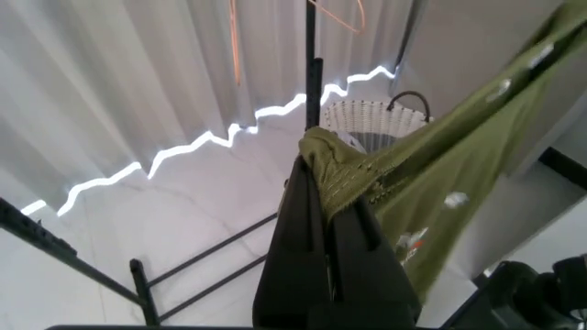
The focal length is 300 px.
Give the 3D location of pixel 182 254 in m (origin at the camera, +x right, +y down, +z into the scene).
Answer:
(-0.446, 0.357, 1.205)

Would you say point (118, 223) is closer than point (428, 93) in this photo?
Yes

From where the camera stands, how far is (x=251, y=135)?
1.635 m

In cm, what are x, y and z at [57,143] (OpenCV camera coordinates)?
(-97.3, -9.5, 122.2)

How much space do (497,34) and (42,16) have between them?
1659 mm

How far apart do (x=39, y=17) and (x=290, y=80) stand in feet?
3.489

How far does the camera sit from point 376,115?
1.093 m

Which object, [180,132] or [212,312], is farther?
[180,132]

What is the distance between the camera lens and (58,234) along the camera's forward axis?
1.272m

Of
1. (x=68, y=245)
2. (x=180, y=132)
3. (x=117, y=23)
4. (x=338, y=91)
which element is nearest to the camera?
(x=68, y=245)

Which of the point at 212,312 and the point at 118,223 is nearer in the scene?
the point at 212,312

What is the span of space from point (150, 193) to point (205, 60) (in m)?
0.667

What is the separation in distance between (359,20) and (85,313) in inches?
70.54

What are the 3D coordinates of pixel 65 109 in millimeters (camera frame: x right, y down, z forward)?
(-872, -219, 1136)

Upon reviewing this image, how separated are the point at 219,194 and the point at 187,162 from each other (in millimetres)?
277

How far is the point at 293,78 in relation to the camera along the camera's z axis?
165.7cm

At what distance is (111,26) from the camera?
1.029m

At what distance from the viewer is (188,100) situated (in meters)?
1.407

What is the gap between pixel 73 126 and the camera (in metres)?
1.200

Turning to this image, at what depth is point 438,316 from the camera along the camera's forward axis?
1035 mm

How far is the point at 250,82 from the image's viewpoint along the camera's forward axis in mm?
1490

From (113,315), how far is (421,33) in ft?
6.020

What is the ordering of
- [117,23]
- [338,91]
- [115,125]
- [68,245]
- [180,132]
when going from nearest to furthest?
[68,245] < [117,23] < [115,125] < [180,132] < [338,91]
